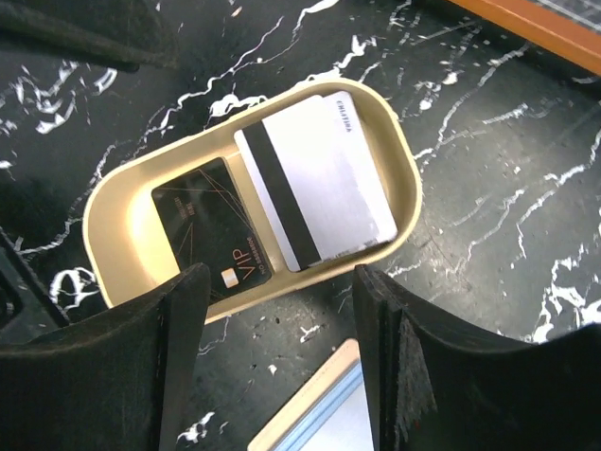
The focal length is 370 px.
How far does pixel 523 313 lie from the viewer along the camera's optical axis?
22.6 centimetres

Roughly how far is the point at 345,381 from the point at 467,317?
0.09m

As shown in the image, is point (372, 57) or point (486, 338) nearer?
point (486, 338)

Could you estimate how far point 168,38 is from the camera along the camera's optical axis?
16.8 cm

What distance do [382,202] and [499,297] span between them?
0.10m

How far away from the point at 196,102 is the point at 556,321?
0.27 meters

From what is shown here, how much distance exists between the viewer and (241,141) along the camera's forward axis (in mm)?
209

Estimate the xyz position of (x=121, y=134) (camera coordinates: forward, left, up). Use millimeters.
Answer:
(258, 125, 64)

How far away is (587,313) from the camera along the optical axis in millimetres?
221

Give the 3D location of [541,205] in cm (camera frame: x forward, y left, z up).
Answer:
(22.4, -14.7, 1.2)

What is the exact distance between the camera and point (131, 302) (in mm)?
98

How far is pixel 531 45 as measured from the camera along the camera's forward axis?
8.87 inches

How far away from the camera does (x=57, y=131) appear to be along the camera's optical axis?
26.5cm

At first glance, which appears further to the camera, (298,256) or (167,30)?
(298,256)

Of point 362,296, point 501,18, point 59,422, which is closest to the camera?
point 59,422

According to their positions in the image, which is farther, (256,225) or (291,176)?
(256,225)

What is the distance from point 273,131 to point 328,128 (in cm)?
3.0

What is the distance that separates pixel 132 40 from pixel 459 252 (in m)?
0.21

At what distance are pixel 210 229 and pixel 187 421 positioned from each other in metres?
0.13

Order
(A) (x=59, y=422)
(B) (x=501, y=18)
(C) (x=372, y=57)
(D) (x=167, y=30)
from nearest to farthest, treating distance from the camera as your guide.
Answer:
1. (A) (x=59, y=422)
2. (D) (x=167, y=30)
3. (B) (x=501, y=18)
4. (C) (x=372, y=57)

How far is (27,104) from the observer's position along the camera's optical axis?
0.879 feet

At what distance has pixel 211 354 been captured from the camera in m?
0.25

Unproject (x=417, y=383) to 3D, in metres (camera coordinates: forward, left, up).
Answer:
(0.075, -0.024, -0.032)
